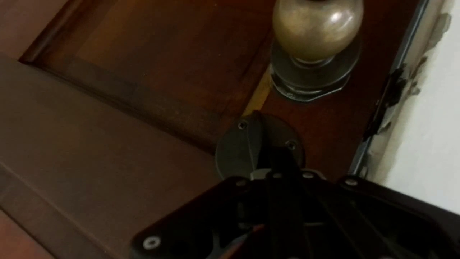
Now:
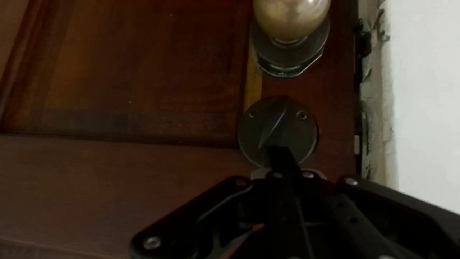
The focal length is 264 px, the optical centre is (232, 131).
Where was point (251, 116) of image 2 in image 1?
[239, 126]
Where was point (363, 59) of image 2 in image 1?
[387, 108]
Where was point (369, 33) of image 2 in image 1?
[405, 81]
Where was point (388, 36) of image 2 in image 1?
[418, 90]
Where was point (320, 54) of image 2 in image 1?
[339, 87]
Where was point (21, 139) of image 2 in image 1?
[43, 76]
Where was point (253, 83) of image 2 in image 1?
[258, 95]
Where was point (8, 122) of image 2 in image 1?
[43, 58]
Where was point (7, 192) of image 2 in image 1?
[12, 117]
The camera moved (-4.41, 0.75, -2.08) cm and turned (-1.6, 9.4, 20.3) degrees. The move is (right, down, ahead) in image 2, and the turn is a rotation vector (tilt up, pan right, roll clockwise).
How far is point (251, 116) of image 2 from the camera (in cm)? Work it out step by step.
In image 1: (239, 126)
Lens distortion: small
With the camera's turn undone = (239, 126) rotated by (1.6, -9.4, -20.3) degrees = (193, 124)
Shift in x = 193 − 251 = -58 px
Pixels from centre = 193 − 232 = -39 px
Depth = (focal length × move right − pixels from centre × move ahead) ÷ shift = (264 × (-4.41) − (-39) × (-2.08)) ÷ (-58) = (-1164.24 − 81.12) ÷ (-58) = -1245.36 ÷ (-58) = 21.5 cm
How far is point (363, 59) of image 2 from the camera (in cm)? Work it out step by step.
In image 1: (387, 108)
Lens distortion: small
With the camera's turn undone = (387, 108) rotated by (1.6, -9.4, -20.3) degrees = (318, 61)
Shift in x = 318 − 363 = -45 px
Pixels from centre = 318 − 232 = 86 px
Depth = (focal length × move right − pixels from centre × move ahead) ÷ shift = (264 × (-4.41) − 86 × (-2.08)) ÷ (-45) = (-1164.24 − (-178.88)) ÷ (-45) = -985.36 ÷ (-45) = 21.9 cm
